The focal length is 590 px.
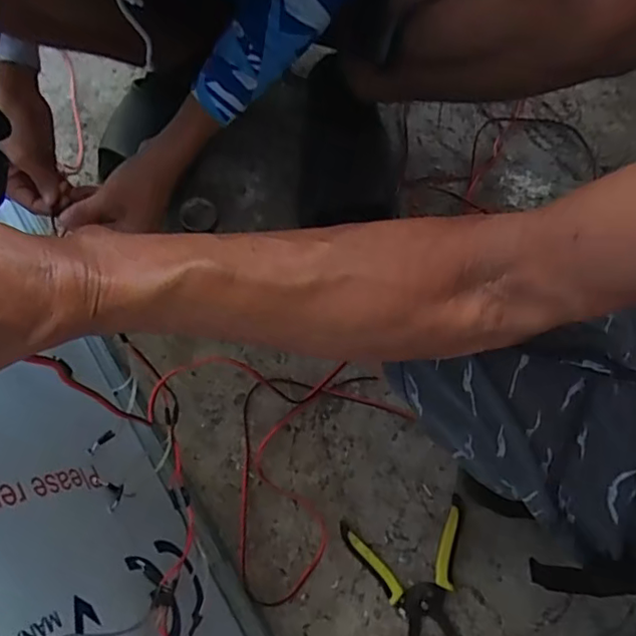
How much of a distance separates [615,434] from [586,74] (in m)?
0.26

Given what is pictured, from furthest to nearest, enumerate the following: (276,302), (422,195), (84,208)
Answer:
1. (422,195)
2. (84,208)
3. (276,302)

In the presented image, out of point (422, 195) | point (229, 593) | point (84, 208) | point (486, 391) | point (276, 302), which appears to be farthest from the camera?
point (422, 195)

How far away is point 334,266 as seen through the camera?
31.2 cm

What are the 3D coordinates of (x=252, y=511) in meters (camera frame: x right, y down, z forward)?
(-0.076, 0.223, 0.669)

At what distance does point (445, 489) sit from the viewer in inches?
26.99

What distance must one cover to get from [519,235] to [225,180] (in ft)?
1.74

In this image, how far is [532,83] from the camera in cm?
47.2

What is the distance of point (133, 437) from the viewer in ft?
2.04

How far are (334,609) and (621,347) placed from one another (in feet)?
1.40

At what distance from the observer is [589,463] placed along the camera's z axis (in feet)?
1.41

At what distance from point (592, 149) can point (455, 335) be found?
62.9 cm

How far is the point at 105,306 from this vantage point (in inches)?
10.23

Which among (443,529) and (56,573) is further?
(443,529)

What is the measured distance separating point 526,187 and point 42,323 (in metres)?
0.71

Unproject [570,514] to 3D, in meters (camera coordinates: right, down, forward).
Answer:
(0.196, 0.153, 0.465)

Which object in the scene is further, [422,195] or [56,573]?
[422,195]

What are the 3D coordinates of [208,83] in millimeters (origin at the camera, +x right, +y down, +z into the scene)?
(-99, -209, 526)

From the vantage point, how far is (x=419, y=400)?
42.1 centimetres

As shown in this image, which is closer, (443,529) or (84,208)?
(84,208)

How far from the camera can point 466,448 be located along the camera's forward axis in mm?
441

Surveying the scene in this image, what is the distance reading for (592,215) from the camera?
0.29 m

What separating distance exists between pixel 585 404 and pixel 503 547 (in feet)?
1.12
